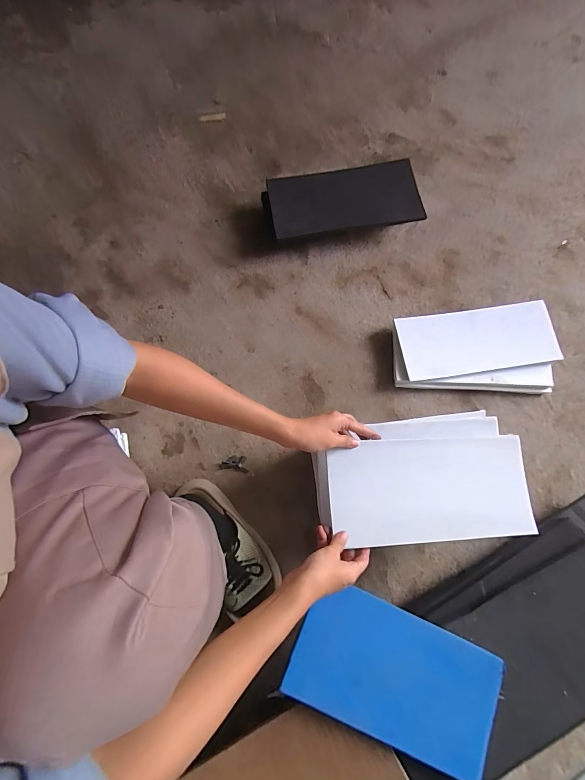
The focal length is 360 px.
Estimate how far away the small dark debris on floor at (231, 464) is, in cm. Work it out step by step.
Edge pixels: (217, 466), (248, 470)
Real size ≈ 5.7 cm
Size in pixels = √((248 - 217)² + (470 - 466)²) = 31 px
Distance = focal length × real size / size in pixels = 360 × 5.7 / 31 = 66.2 cm
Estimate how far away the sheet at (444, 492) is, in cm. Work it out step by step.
Edge pixels: (329, 498), (526, 481)
Real size ≈ 28.0 cm
Size in pixels = √((526 - 329)² + (498 - 481)²) = 198 px
Distance = focal length × real size / size in pixels = 360 × 28.0 / 198 = 50.9 cm
